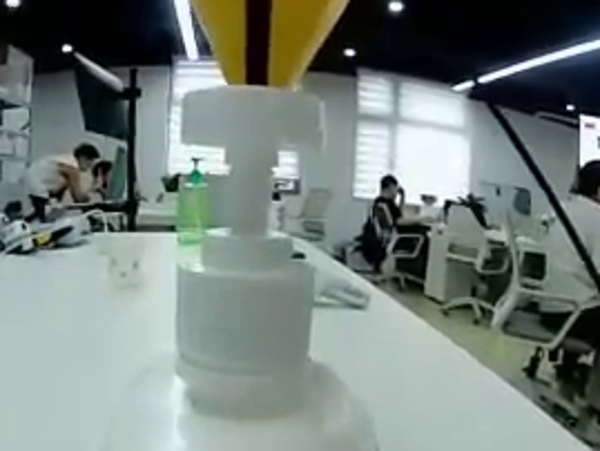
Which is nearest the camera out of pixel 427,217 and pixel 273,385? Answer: Pixel 273,385.
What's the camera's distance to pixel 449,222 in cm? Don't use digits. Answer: Four hundred six centimetres.
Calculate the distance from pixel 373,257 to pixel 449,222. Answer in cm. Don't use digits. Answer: One hundred thirty-one centimetres.
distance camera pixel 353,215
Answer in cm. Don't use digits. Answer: Six hundred twenty-two centimetres.
